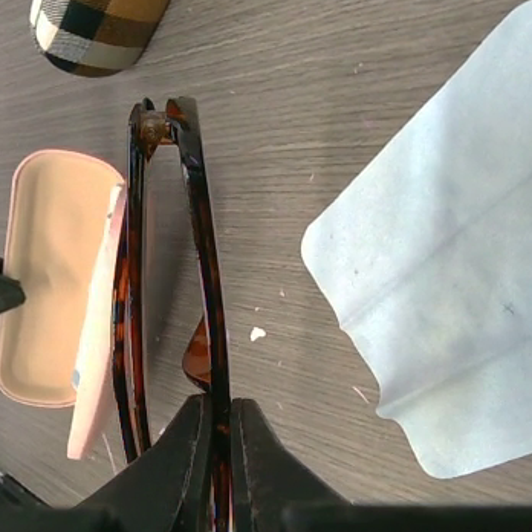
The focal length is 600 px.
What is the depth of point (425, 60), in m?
0.223
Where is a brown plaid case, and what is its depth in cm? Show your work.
Position in the image: (97, 11)
Opposite edges: (31, 19), (159, 19)
Apparent span = 159 − 31 = 128 px
Physical span ≈ 6.5 cm
Distance = focal length × physical span ÷ apparent span = 600 × 6.5 ÷ 128 = 30.5 cm
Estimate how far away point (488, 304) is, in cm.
21.8
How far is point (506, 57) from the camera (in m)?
0.203
